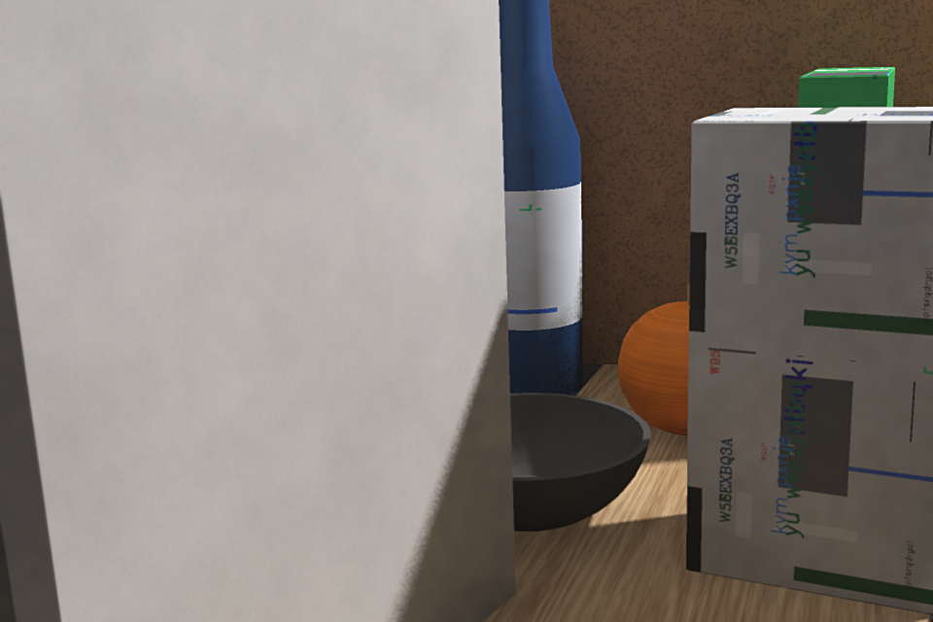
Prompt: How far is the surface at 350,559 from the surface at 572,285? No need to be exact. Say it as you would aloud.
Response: Thirty-one centimetres

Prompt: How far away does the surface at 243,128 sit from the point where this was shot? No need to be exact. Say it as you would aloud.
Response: Twenty-six centimetres

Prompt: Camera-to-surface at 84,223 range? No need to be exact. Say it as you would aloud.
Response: Twenty-two centimetres

